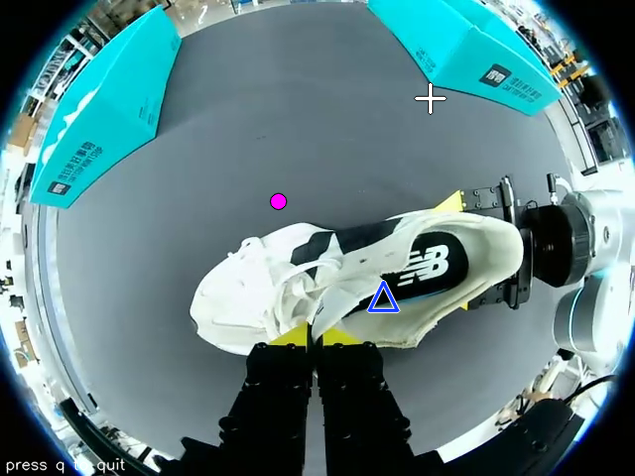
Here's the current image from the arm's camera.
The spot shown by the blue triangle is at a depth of 17 centimetres.
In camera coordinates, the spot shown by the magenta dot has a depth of 21 centimetres.
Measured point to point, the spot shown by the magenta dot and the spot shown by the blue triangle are 14 centimetres apart.
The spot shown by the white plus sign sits 22 centimetres from the camera.
